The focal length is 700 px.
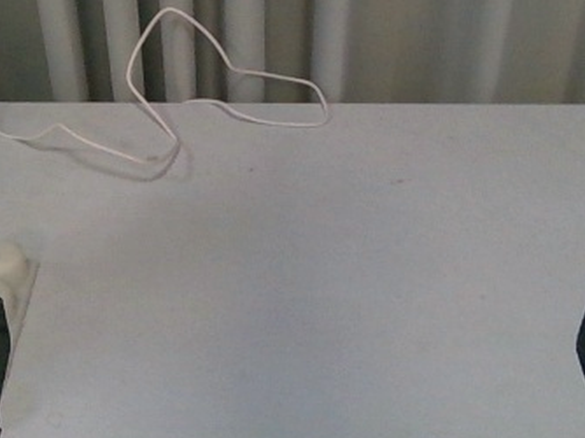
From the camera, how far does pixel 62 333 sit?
37.3 centimetres

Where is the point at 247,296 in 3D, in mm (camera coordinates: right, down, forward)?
(-26, 44, 404)

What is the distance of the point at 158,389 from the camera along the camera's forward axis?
34.7 centimetres

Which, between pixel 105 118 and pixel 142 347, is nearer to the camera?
pixel 142 347

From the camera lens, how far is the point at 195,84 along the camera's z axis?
615 millimetres

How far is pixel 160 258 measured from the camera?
1.401ft

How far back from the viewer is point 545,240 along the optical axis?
0.46 metres

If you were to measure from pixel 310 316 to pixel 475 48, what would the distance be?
338 millimetres

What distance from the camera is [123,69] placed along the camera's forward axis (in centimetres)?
59.1

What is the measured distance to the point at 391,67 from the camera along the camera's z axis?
0.65m

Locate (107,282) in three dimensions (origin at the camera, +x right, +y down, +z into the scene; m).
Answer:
(-0.109, 0.038, 0.407)

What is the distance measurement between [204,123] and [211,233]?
5.84 inches

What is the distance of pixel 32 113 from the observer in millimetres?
569

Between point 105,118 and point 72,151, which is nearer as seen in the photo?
point 72,151

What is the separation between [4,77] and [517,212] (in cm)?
46.5

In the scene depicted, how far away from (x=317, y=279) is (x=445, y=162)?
0.17 m

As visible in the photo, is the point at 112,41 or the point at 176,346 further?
the point at 112,41

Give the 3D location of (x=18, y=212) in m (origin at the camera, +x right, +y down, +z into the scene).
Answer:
(-0.186, -0.004, 0.459)

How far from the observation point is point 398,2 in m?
0.61

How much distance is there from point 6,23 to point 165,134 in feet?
0.66

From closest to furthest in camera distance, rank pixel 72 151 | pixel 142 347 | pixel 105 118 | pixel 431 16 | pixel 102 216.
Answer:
1. pixel 142 347
2. pixel 102 216
3. pixel 72 151
4. pixel 105 118
5. pixel 431 16

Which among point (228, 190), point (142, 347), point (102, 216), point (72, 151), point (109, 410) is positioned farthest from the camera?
point (72, 151)

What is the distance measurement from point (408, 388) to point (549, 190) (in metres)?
0.22
